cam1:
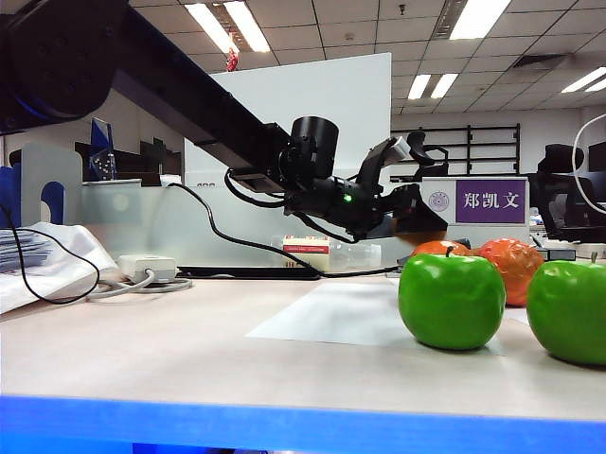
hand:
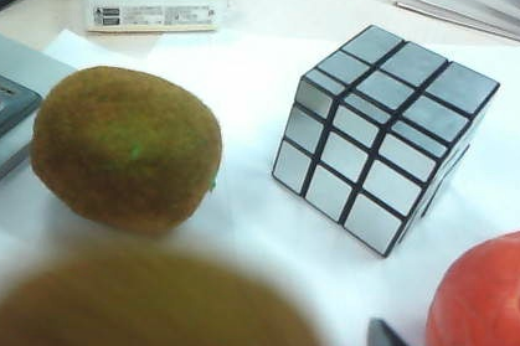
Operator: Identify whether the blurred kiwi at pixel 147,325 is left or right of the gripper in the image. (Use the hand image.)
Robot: left
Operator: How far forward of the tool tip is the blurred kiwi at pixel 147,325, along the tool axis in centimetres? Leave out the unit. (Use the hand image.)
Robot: 6.2
